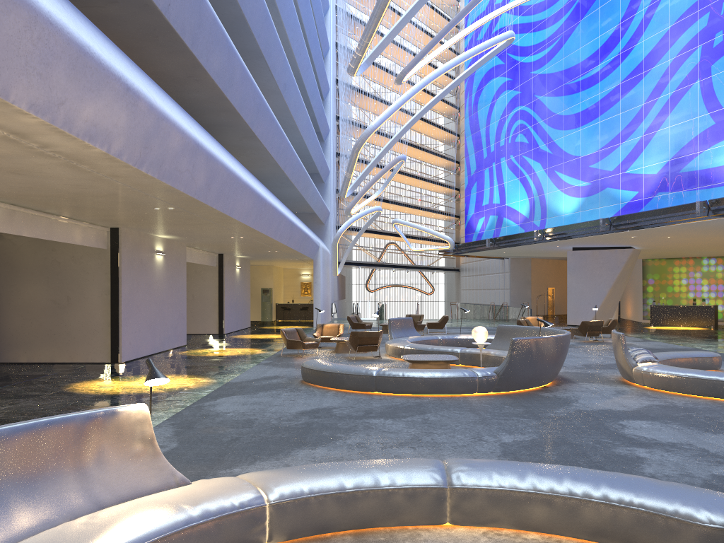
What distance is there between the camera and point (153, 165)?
8.86 metres

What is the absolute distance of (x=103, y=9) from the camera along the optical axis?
10.9m

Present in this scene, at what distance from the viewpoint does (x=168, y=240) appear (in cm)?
1944

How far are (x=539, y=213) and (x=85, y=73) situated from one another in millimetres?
29025

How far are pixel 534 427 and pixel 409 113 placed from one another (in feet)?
156

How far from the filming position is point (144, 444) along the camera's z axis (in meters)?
4.43

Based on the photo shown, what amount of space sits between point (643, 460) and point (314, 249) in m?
25.1

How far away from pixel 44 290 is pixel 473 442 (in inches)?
502

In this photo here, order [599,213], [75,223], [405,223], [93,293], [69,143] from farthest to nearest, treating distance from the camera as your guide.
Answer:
[405,223]
[599,213]
[93,293]
[75,223]
[69,143]

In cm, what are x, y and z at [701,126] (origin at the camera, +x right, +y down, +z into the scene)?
(1217, -597, 2246)

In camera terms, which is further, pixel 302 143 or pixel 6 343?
pixel 302 143

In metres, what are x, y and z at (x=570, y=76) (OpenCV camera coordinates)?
(10.01, -10.36, 30.03)

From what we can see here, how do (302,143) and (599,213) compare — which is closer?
(599,213)

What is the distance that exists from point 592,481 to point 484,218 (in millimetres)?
35167

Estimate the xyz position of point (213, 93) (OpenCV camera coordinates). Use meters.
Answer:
(-3.70, -4.95, 15.58)

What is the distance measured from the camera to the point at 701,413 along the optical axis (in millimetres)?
9163

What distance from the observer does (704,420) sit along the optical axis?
866 centimetres

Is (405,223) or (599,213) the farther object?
(405,223)

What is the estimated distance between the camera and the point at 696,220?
2168 centimetres

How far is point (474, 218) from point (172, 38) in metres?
29.9

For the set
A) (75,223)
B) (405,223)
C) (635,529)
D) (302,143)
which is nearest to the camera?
(635,529)

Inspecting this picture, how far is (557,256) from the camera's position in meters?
38.2

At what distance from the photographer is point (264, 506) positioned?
14.0ft
